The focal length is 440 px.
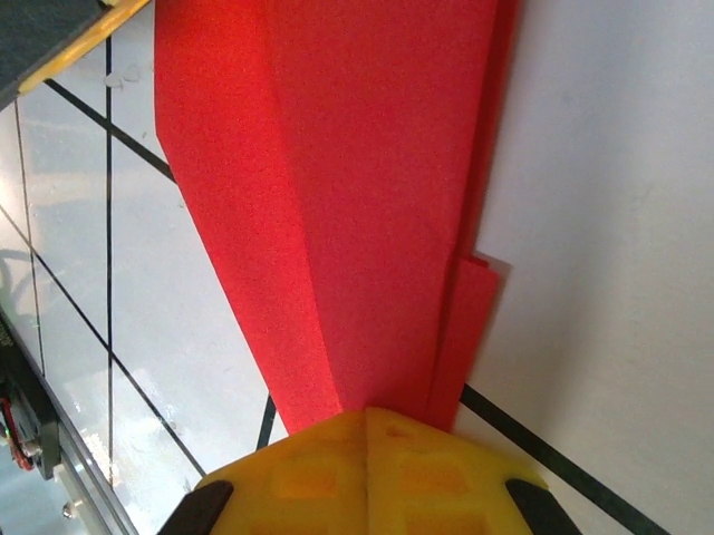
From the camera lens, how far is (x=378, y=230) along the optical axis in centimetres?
7.8

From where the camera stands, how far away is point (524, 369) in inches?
2.73

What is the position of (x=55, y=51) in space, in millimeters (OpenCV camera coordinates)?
(-46, -34, 67)

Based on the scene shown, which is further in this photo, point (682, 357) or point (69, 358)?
point (69, 358)

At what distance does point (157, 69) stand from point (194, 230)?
4.3 centimetres

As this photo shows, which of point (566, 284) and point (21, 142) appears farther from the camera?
point (21, 142)

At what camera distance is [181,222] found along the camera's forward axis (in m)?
0.129

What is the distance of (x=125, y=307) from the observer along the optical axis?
17.1 cm

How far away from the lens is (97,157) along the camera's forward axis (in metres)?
0.158

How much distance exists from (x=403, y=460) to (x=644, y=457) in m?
0.034

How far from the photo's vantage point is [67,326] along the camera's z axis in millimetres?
229

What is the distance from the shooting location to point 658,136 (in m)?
0.052

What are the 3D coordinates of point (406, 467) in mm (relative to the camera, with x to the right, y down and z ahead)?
(8, 31, 69)

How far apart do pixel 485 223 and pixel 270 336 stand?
0.063 meters

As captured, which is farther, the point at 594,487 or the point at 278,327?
the point at 278,327

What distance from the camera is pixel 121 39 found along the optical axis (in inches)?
5.07
